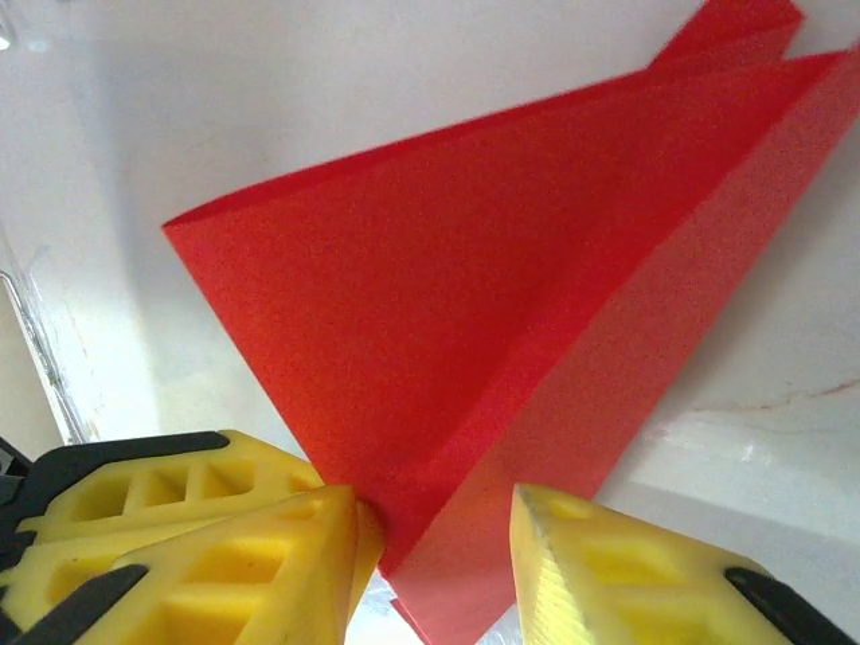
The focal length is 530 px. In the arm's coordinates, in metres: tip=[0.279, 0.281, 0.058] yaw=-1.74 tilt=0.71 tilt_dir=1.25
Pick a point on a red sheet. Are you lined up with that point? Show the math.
Red sheet: pixel (464, 305)
Going straight down, the gripper lands at: (459, 491)
Offset right in the picture: about 0.002 m
Offset up in the picture: about 0.039 m
Picture right, in the arm's axes = (cos(yaw), sin(yaw)) = (cos(-1.74), sin(-1.74)) = (-0.168, -0.986)
Picture up, in the arm's axes = (-sin(yaw), cos(yaw)) = (0.986, -0.168)
Move = offset right * picture right + offset up * picture up = 0.002 * (-0.168, -0.986) + 0.039 * (0.986, -0.168) = (0.038, -0.009) m
Goal = tip + move = (0.279, 0.281) + (0.038, -0.009) = (0.317, 0.272) m
Length of the move = sqrt(0.038^2 + (-0.009)^2) = 0.039 m
Lined up (within 0.02 m)? 0.039 >= 0.02, so no
